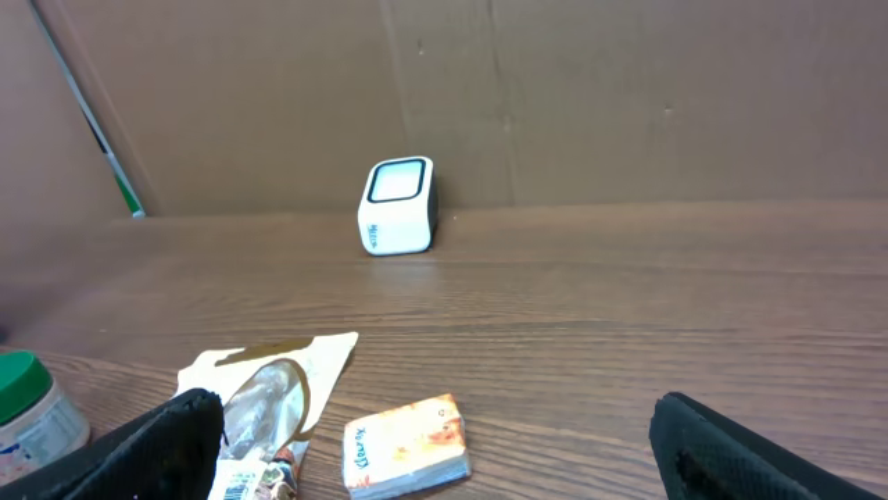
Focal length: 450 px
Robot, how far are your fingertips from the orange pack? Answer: ~8.1 inches
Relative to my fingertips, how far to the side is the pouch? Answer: left 5.7 inches
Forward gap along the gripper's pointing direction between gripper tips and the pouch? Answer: ~8.1 inches
